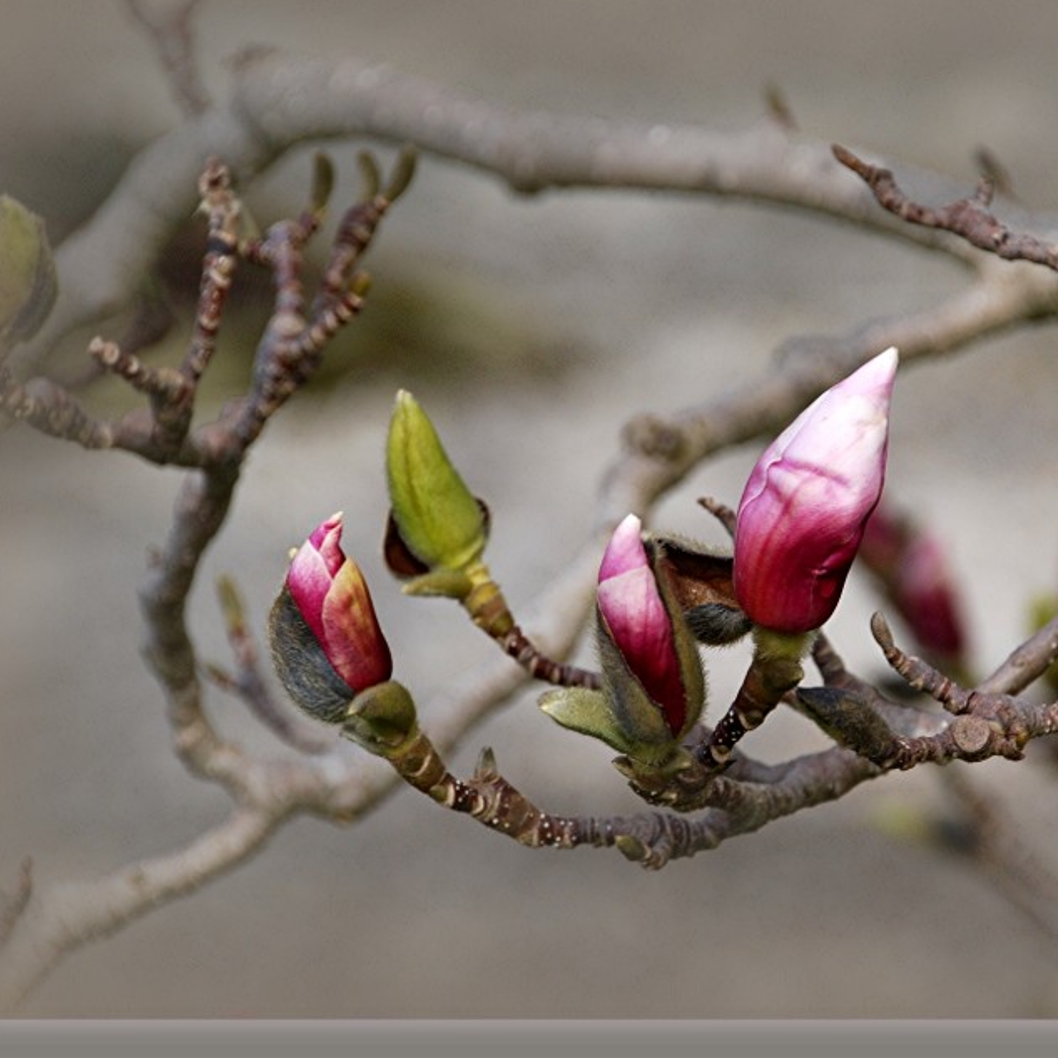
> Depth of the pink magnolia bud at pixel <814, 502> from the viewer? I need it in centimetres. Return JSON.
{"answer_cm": 41.9}
